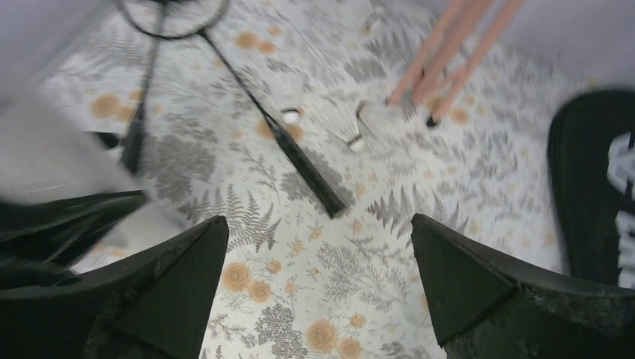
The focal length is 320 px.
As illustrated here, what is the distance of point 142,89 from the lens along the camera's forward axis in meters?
0.550

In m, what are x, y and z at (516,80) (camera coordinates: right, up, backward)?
(0.349, 0.184, -0.572)

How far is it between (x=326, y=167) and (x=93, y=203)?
1.097 feet

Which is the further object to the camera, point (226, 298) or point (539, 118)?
point (539, 118)

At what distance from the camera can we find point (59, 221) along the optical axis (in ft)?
0.716

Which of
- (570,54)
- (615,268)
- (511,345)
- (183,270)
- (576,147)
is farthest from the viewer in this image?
(570,54)

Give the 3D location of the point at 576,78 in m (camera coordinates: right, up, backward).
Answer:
(0.462, 0.188, -0.577)

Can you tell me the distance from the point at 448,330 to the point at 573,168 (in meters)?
0.538

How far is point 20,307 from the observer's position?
48 millimetres

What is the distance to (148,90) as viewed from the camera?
0.551 metres

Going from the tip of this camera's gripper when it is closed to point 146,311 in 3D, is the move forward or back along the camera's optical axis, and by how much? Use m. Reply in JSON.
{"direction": "back", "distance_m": 0.068}

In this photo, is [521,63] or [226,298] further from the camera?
[521,63]

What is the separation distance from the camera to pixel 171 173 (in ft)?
1.667

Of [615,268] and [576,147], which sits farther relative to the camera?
[576,147]

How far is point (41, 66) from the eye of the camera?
0.565 metres

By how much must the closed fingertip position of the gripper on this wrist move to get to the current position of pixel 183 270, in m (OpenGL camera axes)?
(-0.043, -0.010, 0.046)

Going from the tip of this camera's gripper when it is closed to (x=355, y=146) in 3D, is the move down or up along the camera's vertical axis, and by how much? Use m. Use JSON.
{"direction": "up", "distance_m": 0.077}

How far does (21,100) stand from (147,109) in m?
0.383

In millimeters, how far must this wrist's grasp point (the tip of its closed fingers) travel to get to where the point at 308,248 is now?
339

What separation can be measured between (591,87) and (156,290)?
747 millimetres

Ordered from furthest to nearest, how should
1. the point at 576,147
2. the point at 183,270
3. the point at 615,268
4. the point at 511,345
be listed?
the point at 576,147
the point at 615,268
the point at 183,270
the point at 511,345

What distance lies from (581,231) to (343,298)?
368 mm

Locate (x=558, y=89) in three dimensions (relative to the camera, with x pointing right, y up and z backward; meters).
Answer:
(0.424, 0.167, -0.569)

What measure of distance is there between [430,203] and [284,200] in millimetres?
228

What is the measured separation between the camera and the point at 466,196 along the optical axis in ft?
1.664

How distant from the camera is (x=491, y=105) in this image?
1.826 feet

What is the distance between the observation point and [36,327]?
51 millimetres
